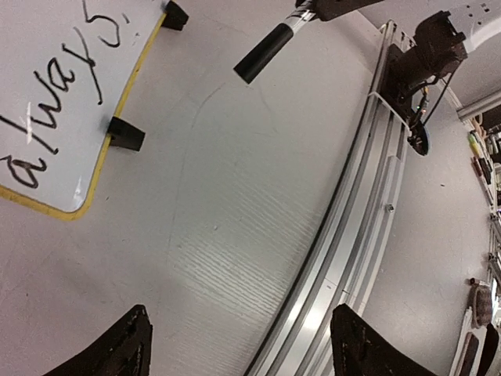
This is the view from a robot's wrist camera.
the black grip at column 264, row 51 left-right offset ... right by 11 mm
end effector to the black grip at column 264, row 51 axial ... 85 mm
